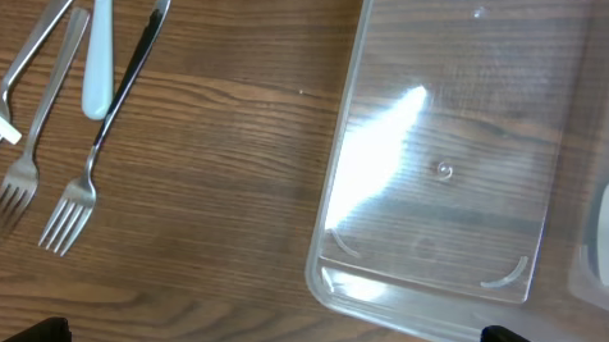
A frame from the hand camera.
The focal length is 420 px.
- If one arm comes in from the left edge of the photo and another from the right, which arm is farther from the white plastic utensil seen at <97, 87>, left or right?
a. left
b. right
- b
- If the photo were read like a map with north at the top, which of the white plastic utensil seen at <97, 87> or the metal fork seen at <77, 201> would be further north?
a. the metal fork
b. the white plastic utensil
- b
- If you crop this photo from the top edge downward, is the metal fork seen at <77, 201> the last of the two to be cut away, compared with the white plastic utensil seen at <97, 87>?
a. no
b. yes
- b
